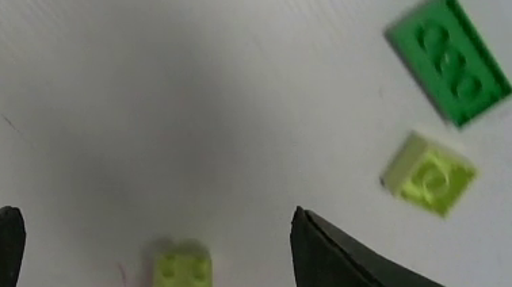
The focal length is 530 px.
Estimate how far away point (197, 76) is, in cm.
27.6
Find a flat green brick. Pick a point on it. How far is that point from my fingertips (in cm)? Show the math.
Where the fingertips would meet: pixel (156, 218), depth ≈ 14.9 cm
Flat green brick: pixel (449, 58), depth ≈ 26.0 cm
Ahead = object depth - fingertip depth = 26.0 - 14.9 = 11.1 cm
Right of the fingertips ≈ 13.9 cm
Down from the fingertips ≈ -6.6 cm
Total distance = √(ahead² + right² + down²) = √(11.1² + 13.9² + (-6.6)²) = 19.0 cm
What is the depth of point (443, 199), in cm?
27.4
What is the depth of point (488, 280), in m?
0.319
